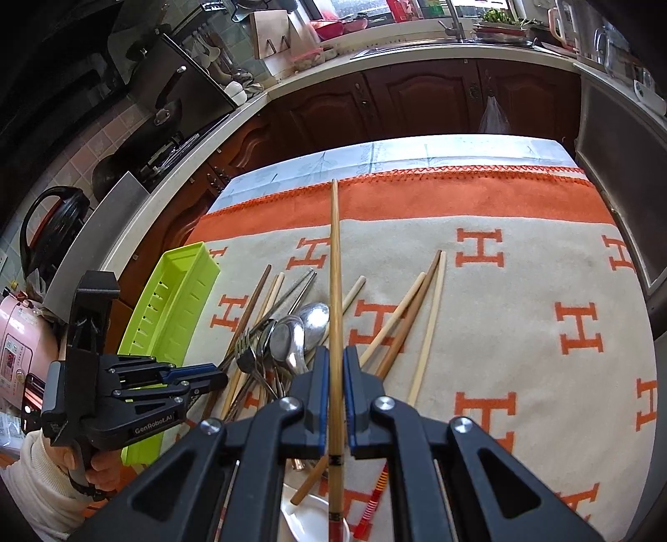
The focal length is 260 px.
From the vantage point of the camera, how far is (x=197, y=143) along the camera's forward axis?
0.565m

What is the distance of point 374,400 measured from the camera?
0.079 meters

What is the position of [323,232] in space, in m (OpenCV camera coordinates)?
(-0.013, -0.062, 0.284)

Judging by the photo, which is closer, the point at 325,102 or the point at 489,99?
the point at 489,99

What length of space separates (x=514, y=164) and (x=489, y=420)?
0.304 m

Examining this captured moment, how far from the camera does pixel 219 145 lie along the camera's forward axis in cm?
56.1

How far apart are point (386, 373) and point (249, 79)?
3.875 feet

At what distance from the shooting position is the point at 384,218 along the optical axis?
0.861 ft

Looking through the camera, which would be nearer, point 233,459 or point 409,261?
point 233,459

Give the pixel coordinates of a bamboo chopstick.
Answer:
(334,267)

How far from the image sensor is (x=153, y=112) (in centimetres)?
45.8

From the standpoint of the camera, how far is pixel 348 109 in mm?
712

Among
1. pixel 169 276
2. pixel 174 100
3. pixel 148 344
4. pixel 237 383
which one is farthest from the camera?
pixel 174 100

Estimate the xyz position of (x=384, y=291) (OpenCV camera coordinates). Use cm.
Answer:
(4.2, 0.3, 21.6)

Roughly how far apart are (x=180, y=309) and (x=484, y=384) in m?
0.312

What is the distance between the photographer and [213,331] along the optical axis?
0.876 feet

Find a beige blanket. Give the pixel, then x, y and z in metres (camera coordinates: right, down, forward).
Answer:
(521,292), at (0.152, 0.004, 0.166)

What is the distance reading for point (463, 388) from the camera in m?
0.150

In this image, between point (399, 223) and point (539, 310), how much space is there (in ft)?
0.525
